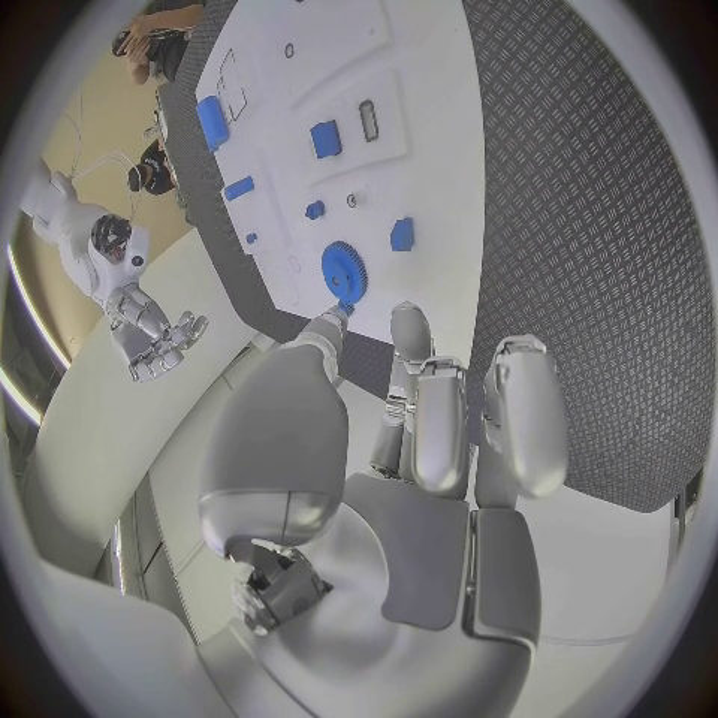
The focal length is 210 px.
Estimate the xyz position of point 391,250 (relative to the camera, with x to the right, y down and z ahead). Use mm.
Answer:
(27, -84, 178)

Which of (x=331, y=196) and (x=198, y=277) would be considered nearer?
(x=331, y=196)

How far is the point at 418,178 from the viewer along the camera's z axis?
121mm

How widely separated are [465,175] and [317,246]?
0.177 metres

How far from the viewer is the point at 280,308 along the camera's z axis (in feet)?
1.310

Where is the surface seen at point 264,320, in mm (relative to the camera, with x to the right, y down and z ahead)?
(-269, -90, 512)

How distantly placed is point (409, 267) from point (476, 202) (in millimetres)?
79

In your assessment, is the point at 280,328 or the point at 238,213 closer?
the point at 238,213

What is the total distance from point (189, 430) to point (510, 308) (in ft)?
6.168

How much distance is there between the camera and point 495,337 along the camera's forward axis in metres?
0.163

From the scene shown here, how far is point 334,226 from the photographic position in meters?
0.196

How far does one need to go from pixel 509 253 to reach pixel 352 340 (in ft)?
0.759

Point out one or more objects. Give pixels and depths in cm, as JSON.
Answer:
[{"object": "gear", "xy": [346, 269], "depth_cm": 21.2}]

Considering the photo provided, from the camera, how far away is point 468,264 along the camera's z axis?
5.55 inches

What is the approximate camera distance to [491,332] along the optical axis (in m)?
0.164

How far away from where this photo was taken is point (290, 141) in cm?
14.8

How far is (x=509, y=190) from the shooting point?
0.093m
